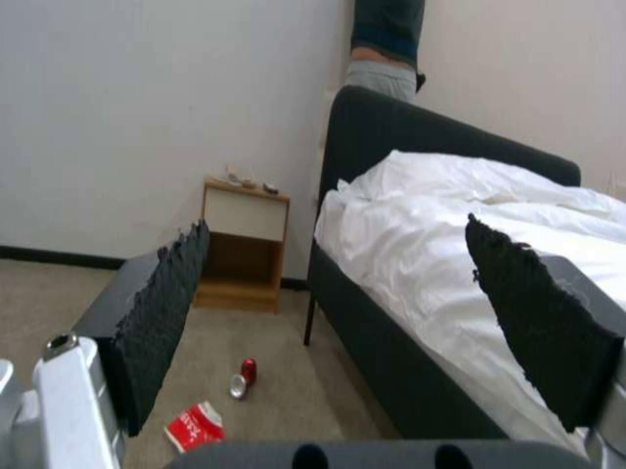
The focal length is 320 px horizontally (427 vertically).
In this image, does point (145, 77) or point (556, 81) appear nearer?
point (145, 77)

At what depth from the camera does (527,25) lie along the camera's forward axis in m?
2.031

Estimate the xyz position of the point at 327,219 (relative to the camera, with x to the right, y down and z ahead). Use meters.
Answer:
(0.046, -0.043, 1.156)

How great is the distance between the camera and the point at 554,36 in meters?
2.118

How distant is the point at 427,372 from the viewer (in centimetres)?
59.7

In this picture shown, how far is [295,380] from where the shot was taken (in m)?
1.123

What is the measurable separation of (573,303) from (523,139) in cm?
259.8

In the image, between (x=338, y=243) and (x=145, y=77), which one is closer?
(x=338, y=243)

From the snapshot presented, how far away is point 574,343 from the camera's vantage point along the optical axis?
7.9 centimetres

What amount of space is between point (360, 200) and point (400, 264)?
0.350 m

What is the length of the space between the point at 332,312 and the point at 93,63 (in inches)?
53.00

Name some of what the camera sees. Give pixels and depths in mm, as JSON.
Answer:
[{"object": "bed", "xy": [457, 260], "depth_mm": 559}]

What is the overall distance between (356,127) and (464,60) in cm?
113.5

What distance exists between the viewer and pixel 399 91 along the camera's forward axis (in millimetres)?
1559

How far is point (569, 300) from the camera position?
0.080m

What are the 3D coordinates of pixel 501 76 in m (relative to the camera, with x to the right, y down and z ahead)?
(1.214, -0.776, 2.040)

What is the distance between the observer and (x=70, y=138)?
1.416 m
